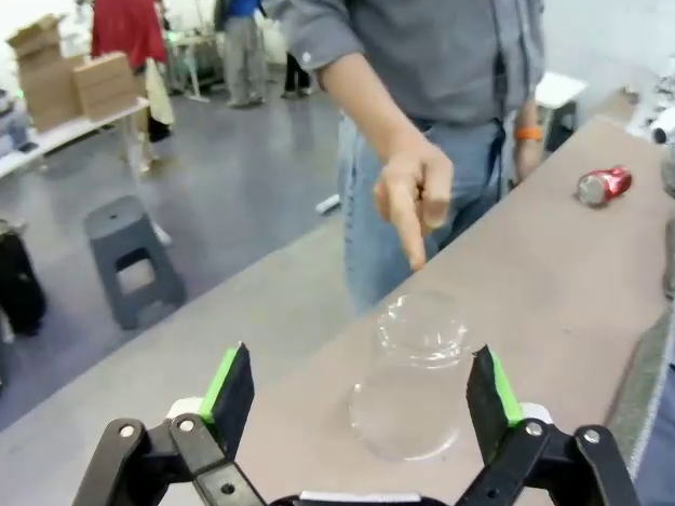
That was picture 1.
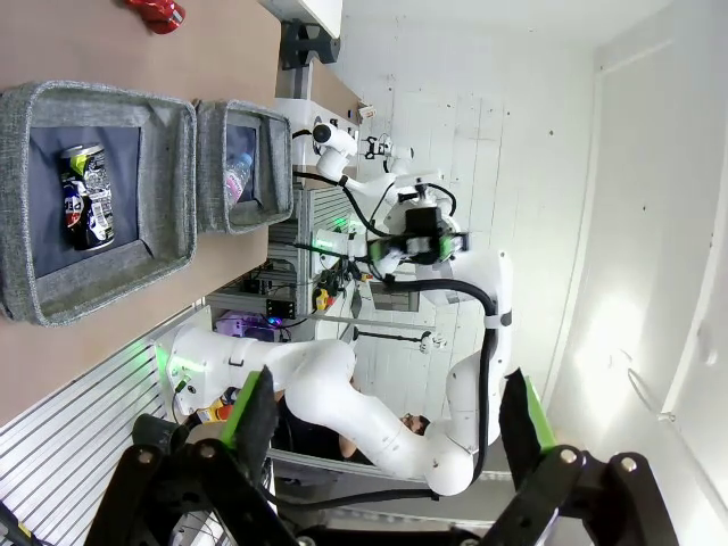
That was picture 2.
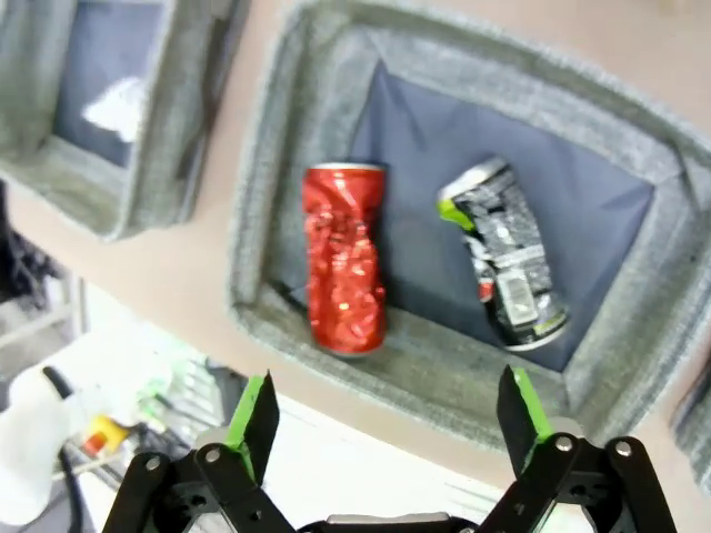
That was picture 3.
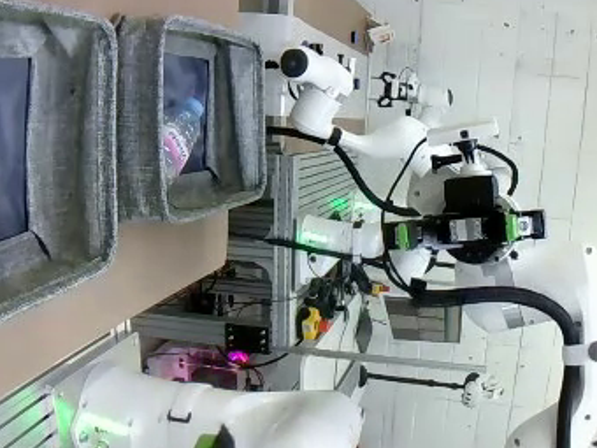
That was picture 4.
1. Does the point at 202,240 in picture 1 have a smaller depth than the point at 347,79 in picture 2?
Yes.
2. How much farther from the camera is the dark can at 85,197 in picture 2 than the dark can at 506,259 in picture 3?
0.13 m.
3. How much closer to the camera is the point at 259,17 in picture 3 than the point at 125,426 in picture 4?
0.57 m.
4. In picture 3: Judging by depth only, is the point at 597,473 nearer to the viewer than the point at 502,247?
Yes.
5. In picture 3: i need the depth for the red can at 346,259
About 0.26 m.
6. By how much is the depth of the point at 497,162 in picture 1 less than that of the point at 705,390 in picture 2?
0.86 m.
